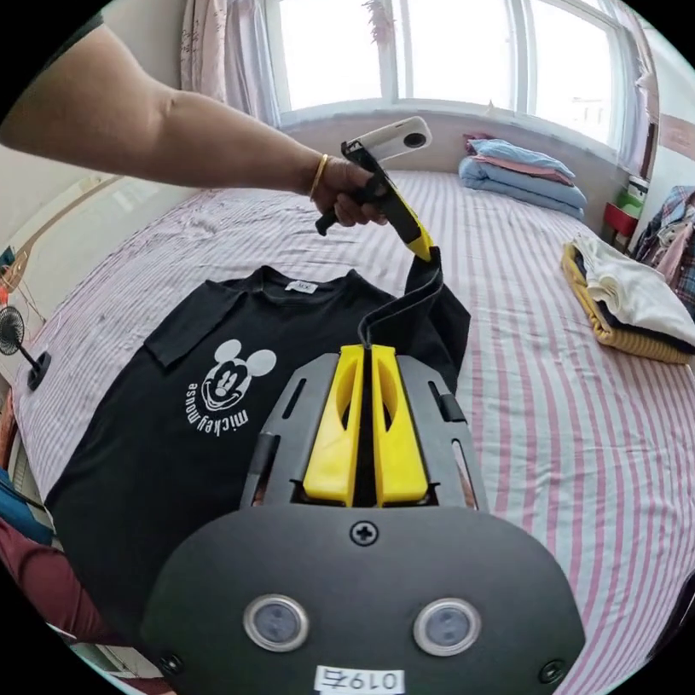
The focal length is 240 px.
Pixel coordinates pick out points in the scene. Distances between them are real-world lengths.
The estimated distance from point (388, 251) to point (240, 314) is 0.399 m.
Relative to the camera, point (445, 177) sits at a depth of 1.136 m.
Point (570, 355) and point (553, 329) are 0.067 m apart.
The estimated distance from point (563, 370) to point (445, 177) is 1.356 m.
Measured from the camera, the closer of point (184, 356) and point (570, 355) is point (570, 355).
